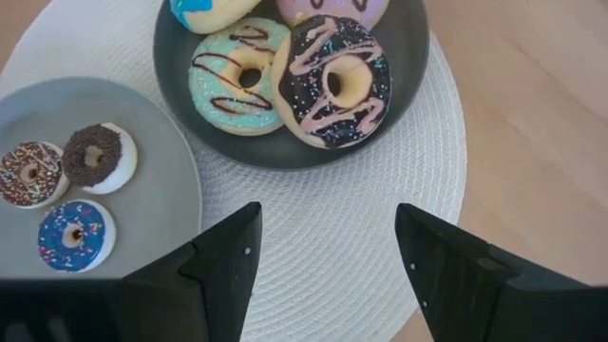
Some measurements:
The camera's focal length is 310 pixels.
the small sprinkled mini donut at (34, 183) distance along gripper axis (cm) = 10.1
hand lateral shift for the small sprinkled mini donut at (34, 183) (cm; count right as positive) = -19.8
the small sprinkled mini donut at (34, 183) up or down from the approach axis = down
